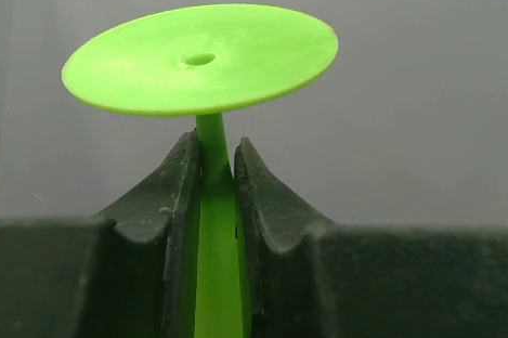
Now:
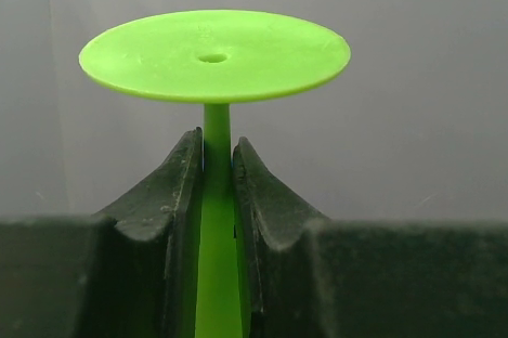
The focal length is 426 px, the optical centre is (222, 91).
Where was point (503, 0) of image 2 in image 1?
[468, 49]
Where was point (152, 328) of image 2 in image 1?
on the gripper
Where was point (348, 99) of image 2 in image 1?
[311, 116]
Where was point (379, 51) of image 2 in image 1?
[349, 75]
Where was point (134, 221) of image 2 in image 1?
on the gripper
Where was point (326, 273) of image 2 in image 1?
on the gripper
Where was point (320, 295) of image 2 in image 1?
on the gripper
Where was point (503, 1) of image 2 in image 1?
[468, 50]
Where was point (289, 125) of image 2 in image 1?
[250, 131]
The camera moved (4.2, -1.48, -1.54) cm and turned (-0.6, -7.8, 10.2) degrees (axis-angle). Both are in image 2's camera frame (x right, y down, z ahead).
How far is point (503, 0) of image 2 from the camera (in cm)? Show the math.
Match in image 1: (468, 49)
Lens distortion: small
Without the rotation = (468, 49) rotated by (0.6, 7.8, -10.2) degrees = (539, -12)
Parallax in x = 539 − 503 = 36 px
Pixels from centre = 539 − 222 = 317 px
Depth = (focal length × move right − pixels from centre × move ahead) ÷ parallax = (426 × 4.2 − 317 × (-1.54)) ÷ 36 = (1789.2 − (-488.18)) ÷ 36 = 2277.38 ÷ 36 = 63.3 cm
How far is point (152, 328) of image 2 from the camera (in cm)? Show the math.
Match in image 1: it moves with the camera, so can't triangulate
Depth ≈ 6.4 cm
